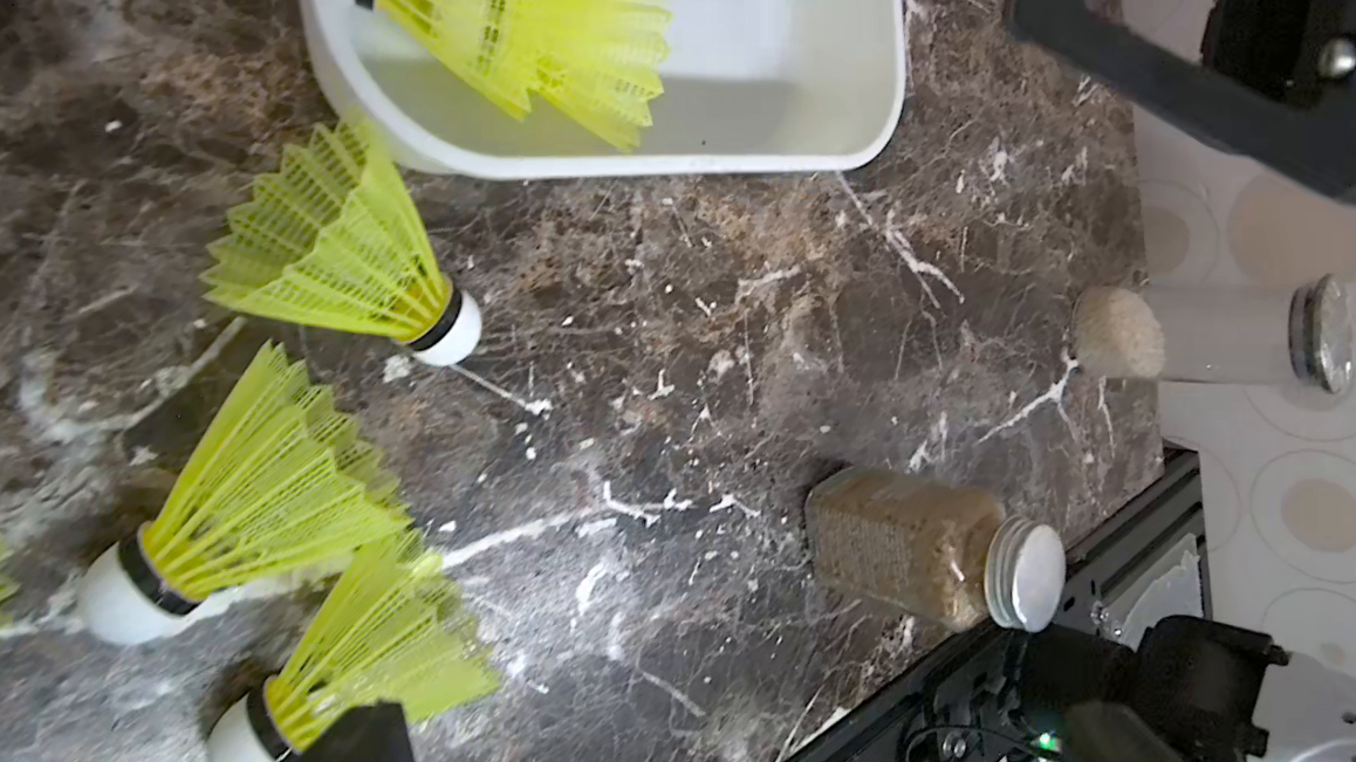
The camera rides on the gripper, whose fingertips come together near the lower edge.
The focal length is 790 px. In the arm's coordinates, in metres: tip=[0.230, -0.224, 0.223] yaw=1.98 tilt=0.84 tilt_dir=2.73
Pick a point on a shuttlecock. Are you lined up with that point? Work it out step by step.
Shuttlecock: pixel (287, 494)
Going straight down, the gripper lands at: (364, 521)
Error right in the picture: about -0.019 m
Error up in the picture: about 0.008 m
Picture right, in the arm's axes = (cos(yaw), sin(yaw)) = (cos(1.98), sin(1.98)) = (-0.398, 0.917)
Picture up, in the arm's axes = (-sin(yaw), cos(yaw)) = (-0.917, -0.398)
Move = error right * picture right + error up * picture up = -0.019 * (-0.398, 0.917) + 0.008 * (-0.917, -0.398) = (0.000, -0.021) m
Goal = tip + move = (0.230, -0.224) + (0.000, -0.021) = (0.230, -0.245) m
Distance to move = sqrt(0.000^2 + (-0.021)^2) = 0.021 m
Lined up (within 0.02 m)? 0.021 >= 0.02, so no
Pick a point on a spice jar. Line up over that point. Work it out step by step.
Spice jar: pixel (911, 543)
Going straight down, the gripper lands at: (364, 521)
Error right in the picture: about 0.224 m
Error up in the picture: about -0.036 m
Picture right, in the arm's axes = (cos(yaw), sin(yaw)) = (cos(1.98), sin(1.98)) = (-0.398, 0.917)
Picture up, in the arm's axes = (-sin(yaw), cos(yaw)) = (-0.917, -0.398)
Move = error right * picture right + error up * picture up = 0.224 * (-0.398, 0.917) + (-0.036) * (-0.917, -0.398) = (-0.056, 0.220) m
Goal = tip + move = (0.230, -0.224) + (-0.056, 0.220) = (0.174, -0.004) m
Distance to move = sqrt((-0.056)^2 + 0.220^2) = 0.227 m
Lined up already (within 0.02 m)? 0.227 >= 0.02, so no
